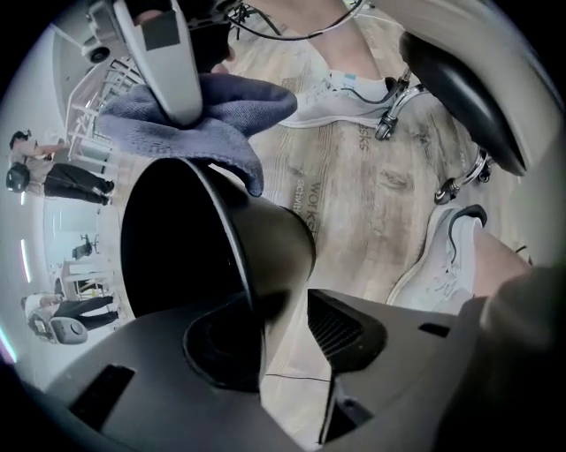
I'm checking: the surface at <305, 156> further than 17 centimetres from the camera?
Yep
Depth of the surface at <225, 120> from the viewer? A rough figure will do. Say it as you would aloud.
Eight centimetres
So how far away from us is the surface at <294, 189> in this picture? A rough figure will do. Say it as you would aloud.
Thirty-one centimetres
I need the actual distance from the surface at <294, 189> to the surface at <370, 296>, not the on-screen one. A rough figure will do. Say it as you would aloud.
Thirty centimetres
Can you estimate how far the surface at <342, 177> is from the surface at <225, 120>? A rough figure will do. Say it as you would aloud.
Twenty-six centimetres
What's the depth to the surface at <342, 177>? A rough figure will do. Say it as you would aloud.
Twenty-seven centimetres
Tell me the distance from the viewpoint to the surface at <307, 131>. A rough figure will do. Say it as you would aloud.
Thirty centimetres
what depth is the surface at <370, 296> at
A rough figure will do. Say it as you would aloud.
Twenty-five centimetres
